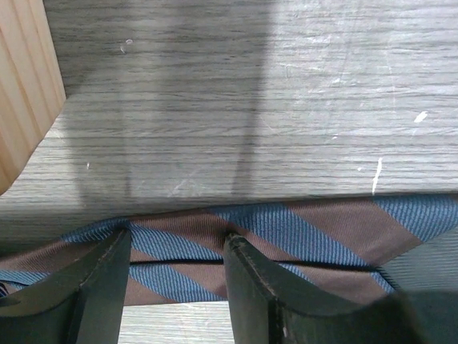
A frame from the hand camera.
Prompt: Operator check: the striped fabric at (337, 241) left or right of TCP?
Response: right

